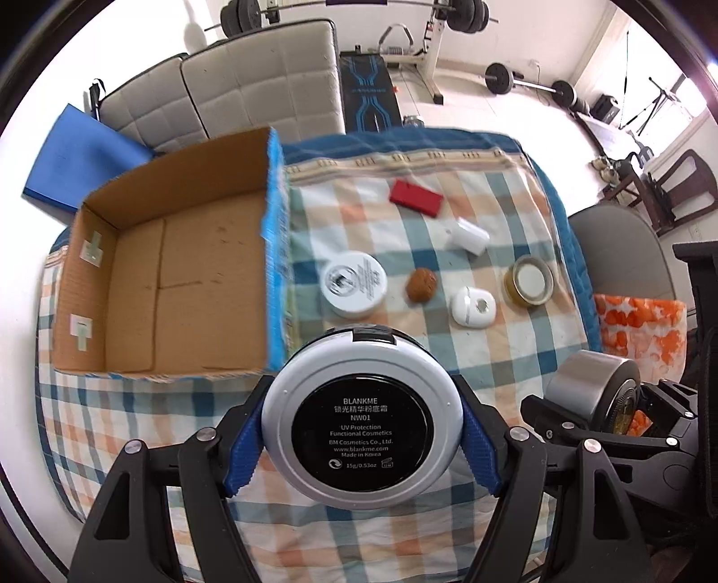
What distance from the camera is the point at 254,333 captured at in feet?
0.991

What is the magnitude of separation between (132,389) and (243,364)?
195mm

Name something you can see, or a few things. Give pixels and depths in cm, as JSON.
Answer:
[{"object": "white cream jar", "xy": [353, 283], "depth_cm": 28.9}, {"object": "round cosmetic compact", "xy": [362, 422], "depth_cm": 8.6}, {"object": "walnut", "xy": [421, 286], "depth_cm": 29.9}, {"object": "red box", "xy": [415, 197], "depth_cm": 34.3}, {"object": "small white case", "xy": [472, 306], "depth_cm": 29.7}, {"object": "pale lid", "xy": [531, 280], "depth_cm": 30.4}]

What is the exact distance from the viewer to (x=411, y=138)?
0.356 metres

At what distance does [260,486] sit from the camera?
0.851 ft

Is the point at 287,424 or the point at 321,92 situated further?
the point at 321,92

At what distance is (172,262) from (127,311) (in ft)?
0.352

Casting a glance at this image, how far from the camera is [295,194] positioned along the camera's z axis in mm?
348

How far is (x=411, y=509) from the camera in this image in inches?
9.94

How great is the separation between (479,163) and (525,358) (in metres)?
0.279

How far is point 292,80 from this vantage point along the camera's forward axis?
51.6 cm

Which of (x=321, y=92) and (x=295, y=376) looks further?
(x=321, y=92)

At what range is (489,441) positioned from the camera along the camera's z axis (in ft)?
0.224

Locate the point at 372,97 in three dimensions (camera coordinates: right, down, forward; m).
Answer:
(0.063, -1.112, 1.171)

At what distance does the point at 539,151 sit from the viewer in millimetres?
1342

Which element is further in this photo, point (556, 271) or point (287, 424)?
point (556, 271)

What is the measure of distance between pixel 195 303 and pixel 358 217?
0.238 metres

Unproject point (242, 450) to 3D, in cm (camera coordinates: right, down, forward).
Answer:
(-3.6, 4.4, 7.1)
